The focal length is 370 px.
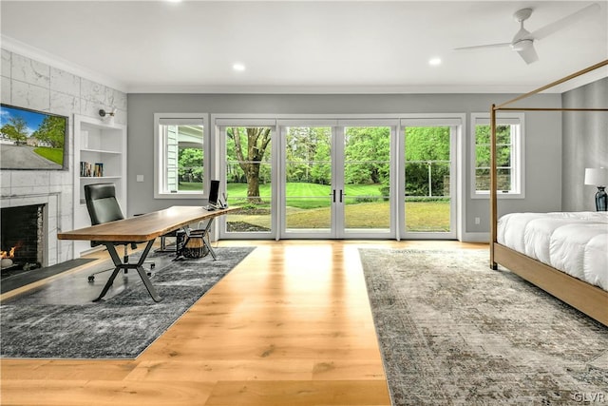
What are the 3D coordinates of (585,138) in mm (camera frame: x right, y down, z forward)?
(4239, -972, 5617)

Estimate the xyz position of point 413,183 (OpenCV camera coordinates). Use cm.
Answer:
(188, -34, 639)

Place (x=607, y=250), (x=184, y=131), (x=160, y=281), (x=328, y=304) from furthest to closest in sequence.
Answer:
1. (x=184, y=131)
2. (x=160, y=281)
3. (x=328, y=304)
4. (x=607, y=250)

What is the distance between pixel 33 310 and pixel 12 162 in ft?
6.27

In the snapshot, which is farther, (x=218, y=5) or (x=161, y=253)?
(x=161, y=253)

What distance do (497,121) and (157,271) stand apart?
223 inches

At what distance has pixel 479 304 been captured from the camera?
10.00 feet

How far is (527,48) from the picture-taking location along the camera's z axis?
3629mm

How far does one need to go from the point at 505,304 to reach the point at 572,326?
52 cm

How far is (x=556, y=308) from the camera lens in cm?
295

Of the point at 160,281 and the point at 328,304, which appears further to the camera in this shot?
the point at 160,281

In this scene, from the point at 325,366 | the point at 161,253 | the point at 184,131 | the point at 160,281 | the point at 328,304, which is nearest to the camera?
the point at 325,366

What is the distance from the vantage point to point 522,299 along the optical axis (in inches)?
125

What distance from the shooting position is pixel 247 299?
322cm

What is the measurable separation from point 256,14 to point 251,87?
8.97 feet

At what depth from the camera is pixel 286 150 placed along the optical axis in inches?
255

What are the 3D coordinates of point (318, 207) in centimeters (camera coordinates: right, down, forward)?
(26, 8, 654)

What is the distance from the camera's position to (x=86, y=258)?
5.08 meters

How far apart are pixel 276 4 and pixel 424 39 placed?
174 cm

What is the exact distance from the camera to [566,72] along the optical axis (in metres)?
5.35

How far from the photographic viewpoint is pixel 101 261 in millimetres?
4871

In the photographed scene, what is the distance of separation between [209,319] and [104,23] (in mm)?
3113

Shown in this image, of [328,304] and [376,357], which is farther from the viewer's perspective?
[328,304]
